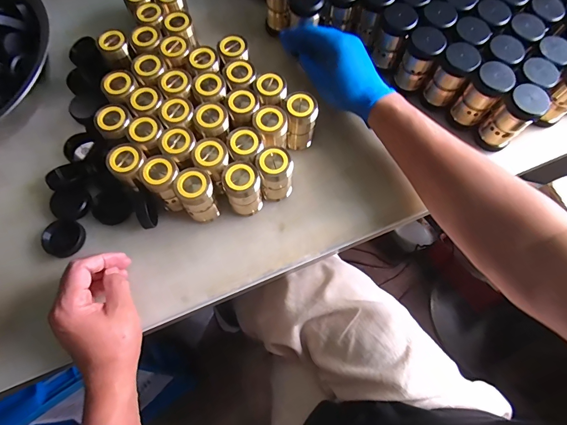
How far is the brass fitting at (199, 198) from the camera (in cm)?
40.3
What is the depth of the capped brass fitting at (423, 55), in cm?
45.8
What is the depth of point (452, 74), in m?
0.432
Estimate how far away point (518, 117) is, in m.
0.411
